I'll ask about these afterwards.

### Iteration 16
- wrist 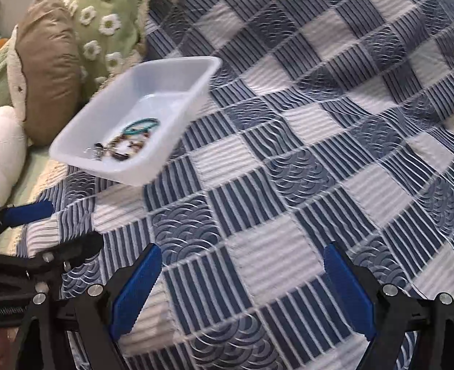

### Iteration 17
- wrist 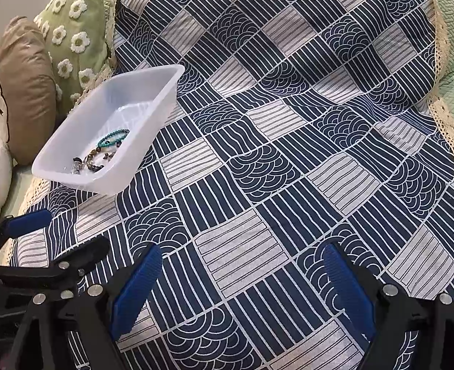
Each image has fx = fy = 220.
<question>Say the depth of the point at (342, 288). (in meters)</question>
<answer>about 0.082 m</answer>
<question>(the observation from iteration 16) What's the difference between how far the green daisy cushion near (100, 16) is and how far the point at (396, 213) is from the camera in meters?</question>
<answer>about 0.097 m</answer>
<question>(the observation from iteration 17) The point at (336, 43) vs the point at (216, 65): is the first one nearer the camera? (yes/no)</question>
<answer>yes</answer>
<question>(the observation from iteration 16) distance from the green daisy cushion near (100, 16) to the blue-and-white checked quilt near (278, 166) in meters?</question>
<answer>about 0.454 m</answer>
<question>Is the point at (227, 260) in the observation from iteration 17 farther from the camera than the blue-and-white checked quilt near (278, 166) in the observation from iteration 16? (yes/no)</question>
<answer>no</answer>
